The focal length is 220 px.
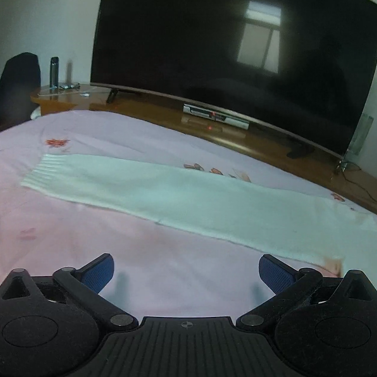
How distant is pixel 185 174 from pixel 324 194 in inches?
9.93

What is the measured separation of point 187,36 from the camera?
722 mm

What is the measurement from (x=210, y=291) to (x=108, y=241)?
0.092 metres

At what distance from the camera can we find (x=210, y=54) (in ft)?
2.404

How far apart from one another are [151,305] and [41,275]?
3.38 inches

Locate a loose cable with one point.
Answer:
[368,194]

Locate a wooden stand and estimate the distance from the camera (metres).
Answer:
[246,142], 0.759 metres

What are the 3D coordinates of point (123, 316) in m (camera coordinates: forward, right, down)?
(0.061, -0.021, 0.041)

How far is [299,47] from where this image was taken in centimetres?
60.1

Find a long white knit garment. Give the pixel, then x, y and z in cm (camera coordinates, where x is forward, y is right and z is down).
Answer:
(187, 199), at (24.5, -0.1, 1.2)

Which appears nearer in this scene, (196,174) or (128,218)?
(128,218)

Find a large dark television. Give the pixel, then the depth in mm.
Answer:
(231, 56), 710 mm

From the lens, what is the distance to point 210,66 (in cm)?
75.6

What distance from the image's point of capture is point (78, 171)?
0.245 m

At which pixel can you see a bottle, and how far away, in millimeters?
(54, 71), 1103 millimeters

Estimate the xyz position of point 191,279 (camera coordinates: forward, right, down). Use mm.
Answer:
(161, 2, 69)

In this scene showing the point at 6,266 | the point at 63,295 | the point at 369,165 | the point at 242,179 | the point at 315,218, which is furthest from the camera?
the point at 369,165

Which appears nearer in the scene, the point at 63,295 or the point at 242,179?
the point at 63,295

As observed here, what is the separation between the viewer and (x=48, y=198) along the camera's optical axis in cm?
19.7

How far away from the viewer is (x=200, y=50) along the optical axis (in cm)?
73.7

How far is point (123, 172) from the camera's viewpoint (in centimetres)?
26.2

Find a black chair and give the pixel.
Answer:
(18, 83)

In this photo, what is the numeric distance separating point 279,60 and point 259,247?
730mm
